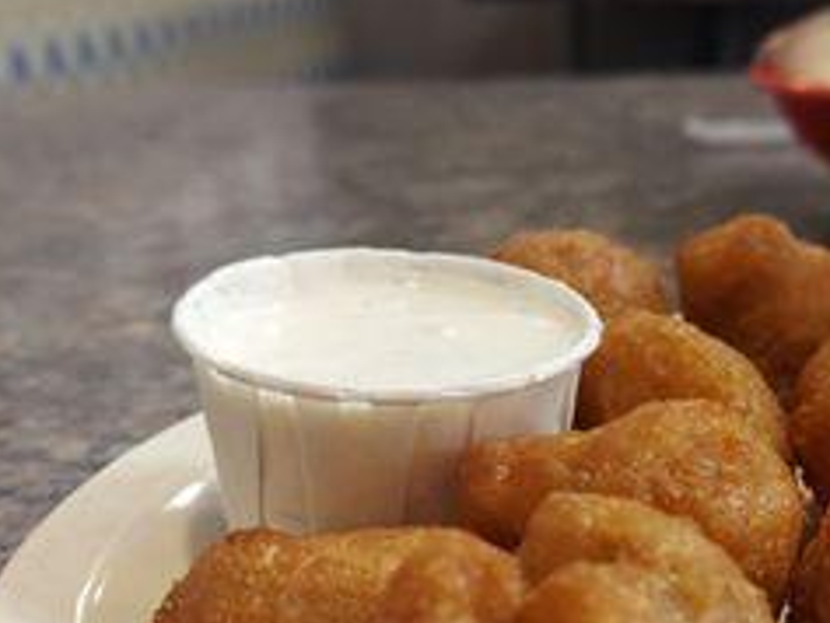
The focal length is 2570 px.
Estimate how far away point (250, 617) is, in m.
0.325
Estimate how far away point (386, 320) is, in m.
0.398
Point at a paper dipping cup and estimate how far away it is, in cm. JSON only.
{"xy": [351, 421], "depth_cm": 36.1}
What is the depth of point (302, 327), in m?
0.395
